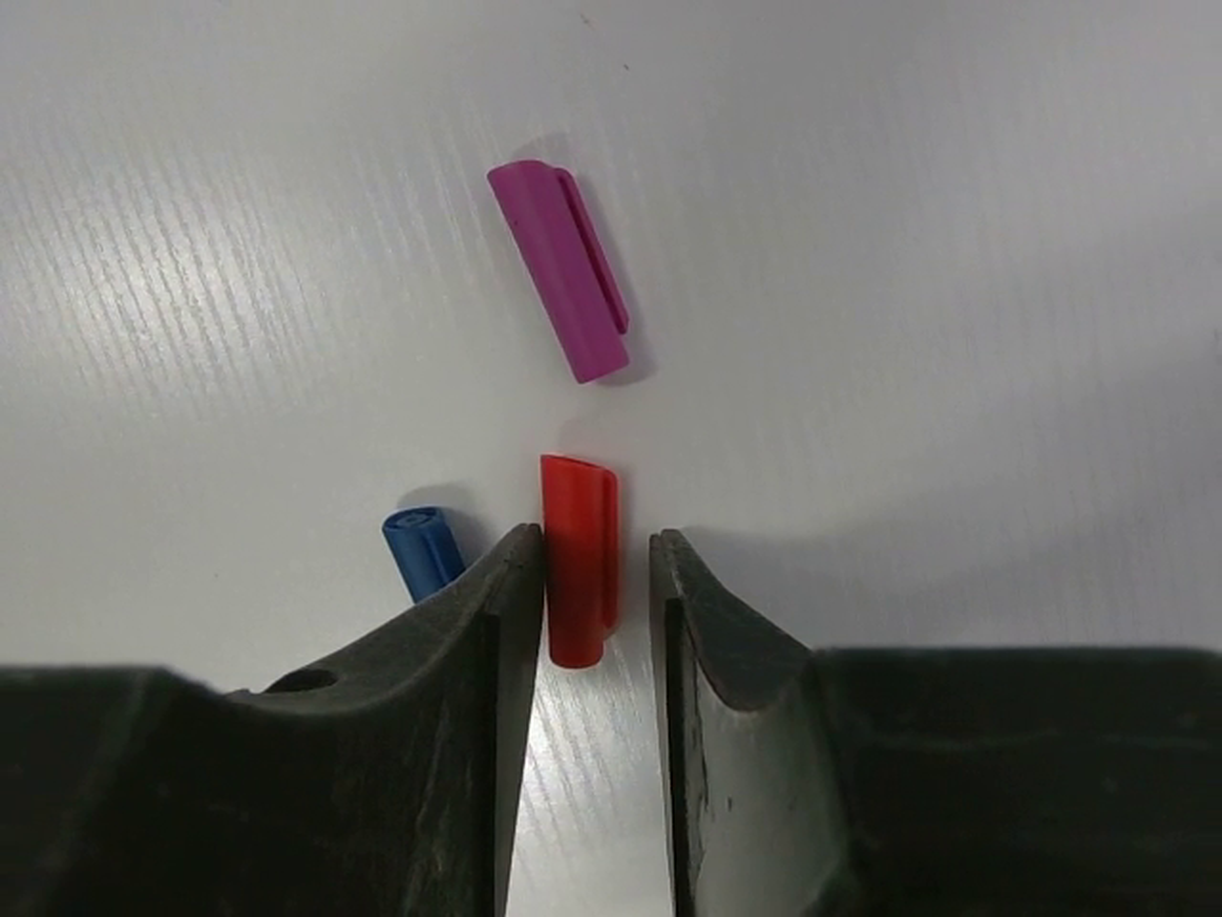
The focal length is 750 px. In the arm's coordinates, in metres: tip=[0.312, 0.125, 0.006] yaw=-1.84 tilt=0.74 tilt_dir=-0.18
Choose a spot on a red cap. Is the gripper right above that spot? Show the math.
Red cap: pixel (579, 488)
Going straight down, the gripper lands at: (609, 537)
Offset right in the image: about -0.005 m
Offset up in the image: about 0.011 m
Image right, in the arm's axes = (cos(yaw), sin(yaw)) = (cos(-1.84), sin(-1.84)) = (-0.266, -0.964)
Image up, in the arm's axes = (-sin(yaw), cos(yaw)) = (0.964, -0.266)
Move = offset right * image right + offset up * image up = -0.005 * (-0.266, -0.964) + 0.011 * (0.964, -0.266) = (0.012, 0.002) m
Goal = tip + move = (0.312, 0.125) + (0.012, 0.002) = (0.324, 0.127) m
Distance to move = sqrt(0.012^2 + 0.002^2) = 0.012 m
Lined up (within 0.02 m)? 0.012 < 0.02, so yes
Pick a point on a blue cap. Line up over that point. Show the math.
Blue cap: pixel (417, 533)
Going straight down, the gripper lands at: (609, 537)
Offset right in the image: about -0.036 m
Offset up in the image: about 0.002 m
Image right, in the arm's axes = (cos(yaw), sin(yaw)) = (cos(-1.84), sin(-1.84)) = (-0.266, -0.964)
Image up, in the arm's axes = (-sin(yaw), cos(yaw)) = (0.964, -0.266)
Move = offset right * image right + offset up * image up = -0.036 * (-0.266, -0.964) + 0.002 * (0.964, -0.266) = (0.012, 0.034) m
Goal = tip + move = (0.312, 0.125) + (0.012, 0.034) = (0.324, 0.159) m
Distance to move = sqrt(0.012^2 + 0.034^2) = 0.036 m
Lined up to begin with (within 0.02 m)? 0.036 >= 0.02, so no
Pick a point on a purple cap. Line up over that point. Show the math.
Purple cap: pixel (537, 191)
Going straight down, the gripper lands at: (609, 537)
Offset right in the image: about -0.012 m
Offset up in the image: about 0.065 m
Image right, in the arm's axes = (cos(yaw), sin(yaw)) = (cos(-1.84), sin(-1.84)) = (-0.266, -0.964)
Image up, in the arm's axes = (-sin(yaw), cos(yaw)) = (0.964, -0.266)
Move = offset right * image right + offset up * image up = -0.012 * (-0.266, -0.964) + 0.065 * (0.964, -0.266) = (0.066, -0.006) m
Goal = tip + move = (0.312, 0.125) + (0.066, -0.006) = (0.378, 0.119) m
Distance to move = sqrt(0.066^2 + (-0.006)^2) = 0.066 m
Lined up to begin with (within 0.02 m)? 0.066 >= 0.02, so no
